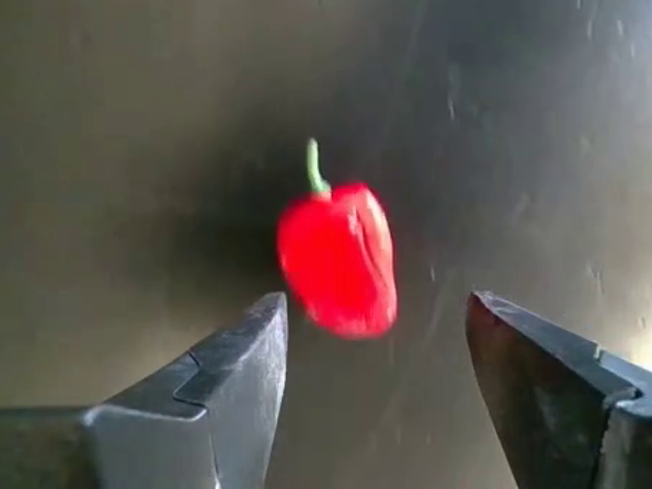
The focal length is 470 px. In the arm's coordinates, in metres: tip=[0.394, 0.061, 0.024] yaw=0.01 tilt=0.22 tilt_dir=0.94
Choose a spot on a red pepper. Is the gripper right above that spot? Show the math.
Red pepper: at (339, 258)
Going straight down, the gripper lands at: (378, 301)
Gap right in the image ≈ -0.011 m
Gap up in the image ≈ 0.012 m
Image right, in the arm's axes = (cos(yaw), sin(yaw)) = (cos(0.01), sin(0.01)) = (1.000, 0.010)
Image up, in the arm's axes = (-sin(yaw), cos(yaw)) = (-0.010, 1.000)
Move = gap right × image right + gap up × image up = -0.011 × (1.000, 0.010) + 0.012 × (-0.010, 1.000) = (-0.011, 0.012) m
Target = tip + move = (0.394, 0.061) + (-0.011, 0.012) = (0.383, 0.073) m
Length of the move = √((-0.011)² + 0.012²) = 0.016 m
Lined up (within 0.02 m)? 0.016 < 0.02, so yes
